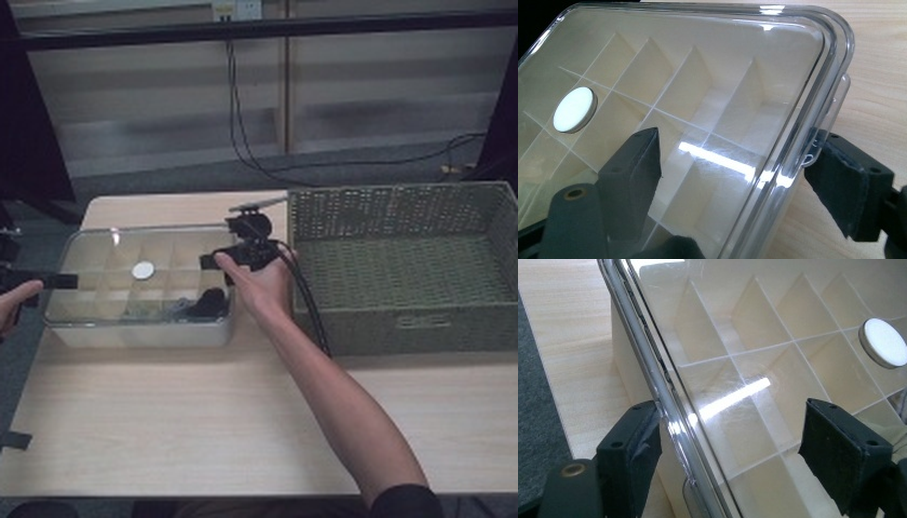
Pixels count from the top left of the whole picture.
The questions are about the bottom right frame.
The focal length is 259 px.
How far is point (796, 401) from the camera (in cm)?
20.0
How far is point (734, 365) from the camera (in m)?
0.16
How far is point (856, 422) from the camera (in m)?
0.08
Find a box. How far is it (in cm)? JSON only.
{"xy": [764, 348], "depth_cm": 17.1}
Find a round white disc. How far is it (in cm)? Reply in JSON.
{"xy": [884, 342], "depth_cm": 15.8}
